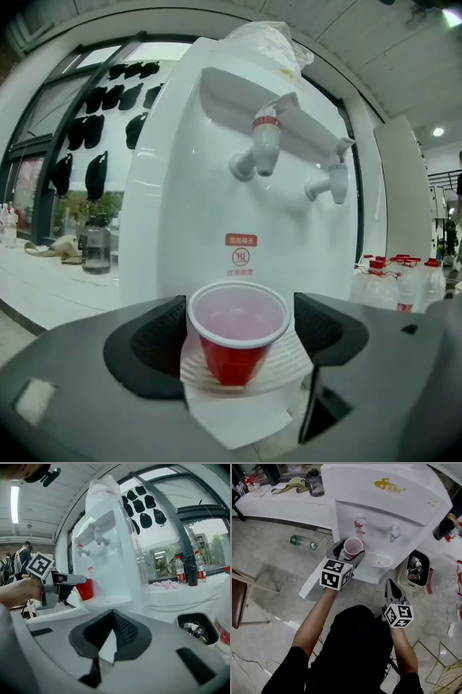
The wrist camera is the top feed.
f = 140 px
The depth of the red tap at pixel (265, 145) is 8.9cm.
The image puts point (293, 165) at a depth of 16.1cm.
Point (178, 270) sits 11.1cm from the camera.
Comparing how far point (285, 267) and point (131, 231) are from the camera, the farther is point (285, 267).
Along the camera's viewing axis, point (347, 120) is 105.5cm out.
